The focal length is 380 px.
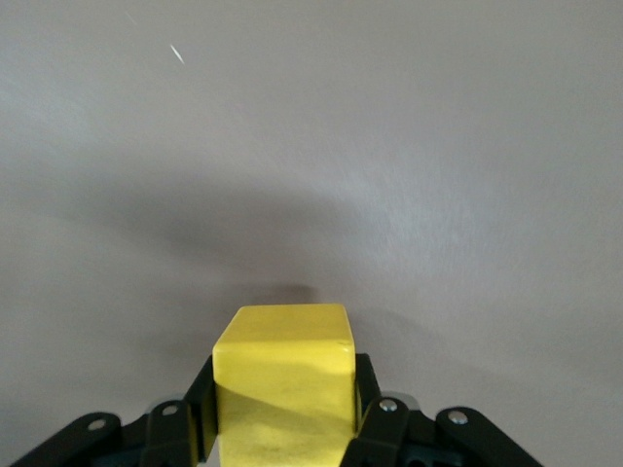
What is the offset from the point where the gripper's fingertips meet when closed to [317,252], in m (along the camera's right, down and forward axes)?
(0.013, -0.050, 0.040)

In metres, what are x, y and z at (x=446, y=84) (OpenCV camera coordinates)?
(0.070, -0.080, 0.198)

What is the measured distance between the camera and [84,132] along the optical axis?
0.656 ft

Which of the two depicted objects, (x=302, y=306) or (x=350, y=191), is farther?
(x=350, y=191)

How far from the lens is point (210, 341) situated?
20.7 cm

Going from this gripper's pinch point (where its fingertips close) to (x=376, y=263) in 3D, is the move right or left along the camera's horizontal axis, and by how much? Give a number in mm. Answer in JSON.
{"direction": "right", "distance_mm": 44}

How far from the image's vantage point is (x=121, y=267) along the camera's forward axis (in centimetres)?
20.4

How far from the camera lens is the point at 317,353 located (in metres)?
0.13

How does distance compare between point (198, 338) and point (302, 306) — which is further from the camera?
point (198, 338)

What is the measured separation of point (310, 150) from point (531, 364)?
170 millimetres

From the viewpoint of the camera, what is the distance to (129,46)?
0.20 metres

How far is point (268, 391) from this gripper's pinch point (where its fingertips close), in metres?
0.03

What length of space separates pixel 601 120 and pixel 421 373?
0.549ft

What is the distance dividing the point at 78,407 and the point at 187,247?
0.361 ft

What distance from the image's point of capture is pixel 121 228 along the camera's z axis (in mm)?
203

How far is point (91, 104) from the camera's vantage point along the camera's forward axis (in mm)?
199

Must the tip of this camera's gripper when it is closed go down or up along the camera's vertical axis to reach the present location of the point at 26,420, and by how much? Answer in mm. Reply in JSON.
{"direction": "down", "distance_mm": 44}

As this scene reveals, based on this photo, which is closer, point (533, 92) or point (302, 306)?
point (302, 306)

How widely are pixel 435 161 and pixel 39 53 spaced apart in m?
0.22

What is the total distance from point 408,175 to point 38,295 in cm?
21.2

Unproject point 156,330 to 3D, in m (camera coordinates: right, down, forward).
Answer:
(-0.087, 0.052, 0.206)

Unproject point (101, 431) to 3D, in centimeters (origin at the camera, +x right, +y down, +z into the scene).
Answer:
(-5.8, 5.4, 10.3)

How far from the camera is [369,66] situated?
0.649ft

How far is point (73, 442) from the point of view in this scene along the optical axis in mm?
98

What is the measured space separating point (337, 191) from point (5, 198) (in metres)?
0.18
